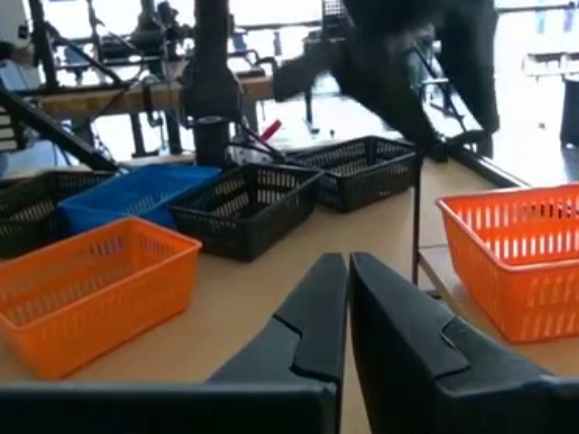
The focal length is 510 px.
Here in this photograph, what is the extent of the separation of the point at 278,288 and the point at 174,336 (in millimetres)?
104

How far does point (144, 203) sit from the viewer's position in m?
0.622

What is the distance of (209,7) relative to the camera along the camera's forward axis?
23.89 inches

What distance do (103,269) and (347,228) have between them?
256 mm

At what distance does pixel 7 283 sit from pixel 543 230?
46.0 cm

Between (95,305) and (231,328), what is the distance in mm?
104

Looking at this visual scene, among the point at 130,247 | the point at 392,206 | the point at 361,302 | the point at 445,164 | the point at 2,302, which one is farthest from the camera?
the point at 445,164

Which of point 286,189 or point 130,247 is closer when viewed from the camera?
point 130,247

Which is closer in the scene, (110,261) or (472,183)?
(110,261)

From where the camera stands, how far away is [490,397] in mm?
50

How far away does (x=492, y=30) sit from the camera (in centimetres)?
28.4

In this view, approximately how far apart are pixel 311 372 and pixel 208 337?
0.359m

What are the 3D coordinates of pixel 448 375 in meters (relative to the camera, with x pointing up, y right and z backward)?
(-0.019, 0.019, -0.060)

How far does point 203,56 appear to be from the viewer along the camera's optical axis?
0.647 metres

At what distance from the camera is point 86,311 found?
0.373 m

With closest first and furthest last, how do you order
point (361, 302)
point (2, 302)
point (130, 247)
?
point (361, 302) < point (2, 302) < point (130, 247)

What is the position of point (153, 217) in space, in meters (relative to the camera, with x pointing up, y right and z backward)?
(-0.001, -0.138, -0.527)

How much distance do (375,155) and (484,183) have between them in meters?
0.155

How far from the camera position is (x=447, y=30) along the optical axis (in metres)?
0.289

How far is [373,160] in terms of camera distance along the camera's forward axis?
28.63 inches

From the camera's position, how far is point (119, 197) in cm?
60.3

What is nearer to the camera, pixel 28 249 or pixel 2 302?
pixel 2 302

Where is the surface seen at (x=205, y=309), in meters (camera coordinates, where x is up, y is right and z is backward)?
(-0.079, -0.071, -0.441)
